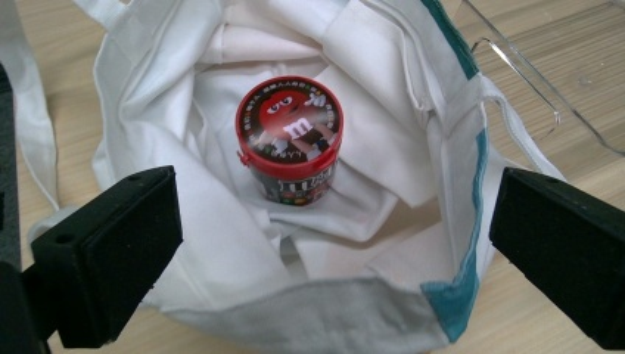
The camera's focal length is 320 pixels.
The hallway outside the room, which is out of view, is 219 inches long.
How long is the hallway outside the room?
219 inches

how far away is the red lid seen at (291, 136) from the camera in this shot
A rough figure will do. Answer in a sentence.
Its depth is about 0.18 m.

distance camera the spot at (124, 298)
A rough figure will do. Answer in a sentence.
I'd say 0.07 m.

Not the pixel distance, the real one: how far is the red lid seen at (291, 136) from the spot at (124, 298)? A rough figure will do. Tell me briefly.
Around 0.13 m, point to point.

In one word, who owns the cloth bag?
Unknown

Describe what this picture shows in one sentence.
A small round M&M's container with a red-rimmed lid sits inside an open white cloth bag on a wooden surface, with black gripper fingers on either side.

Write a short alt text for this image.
Candy container inside an open cloth bag

